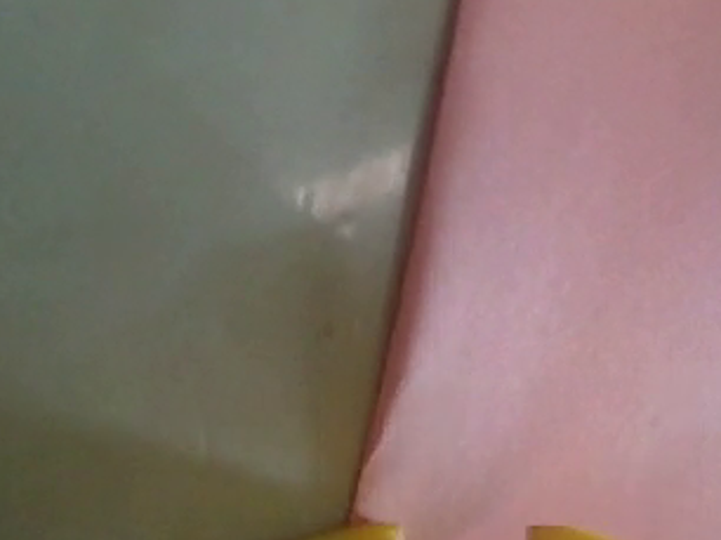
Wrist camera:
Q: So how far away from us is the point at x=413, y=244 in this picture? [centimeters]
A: ~8.1 cm
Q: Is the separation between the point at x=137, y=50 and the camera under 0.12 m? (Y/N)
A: Y
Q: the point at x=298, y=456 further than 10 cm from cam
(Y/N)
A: N
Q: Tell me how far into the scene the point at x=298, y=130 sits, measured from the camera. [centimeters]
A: ~7.0 cm
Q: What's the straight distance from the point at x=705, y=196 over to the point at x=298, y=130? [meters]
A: ~0.053 m
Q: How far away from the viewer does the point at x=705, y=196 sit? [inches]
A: ~3.9 in
